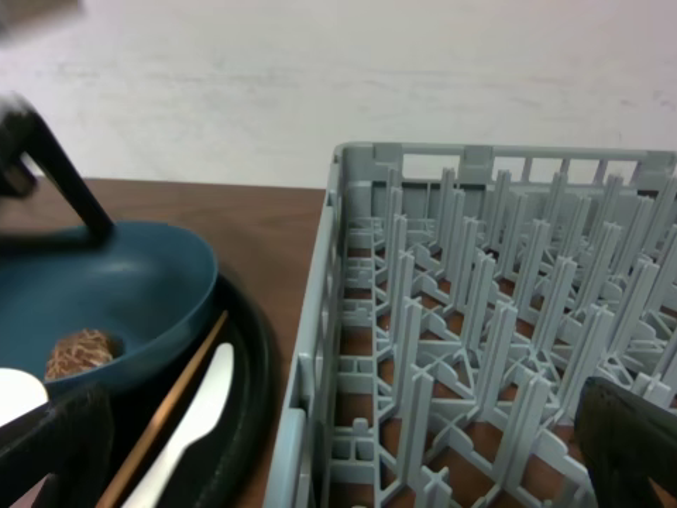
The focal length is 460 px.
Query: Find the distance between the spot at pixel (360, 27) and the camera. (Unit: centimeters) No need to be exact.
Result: 52
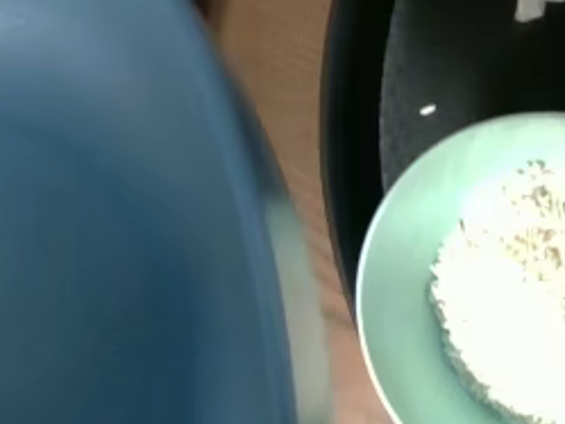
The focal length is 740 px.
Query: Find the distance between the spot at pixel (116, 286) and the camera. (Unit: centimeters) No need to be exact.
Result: 13
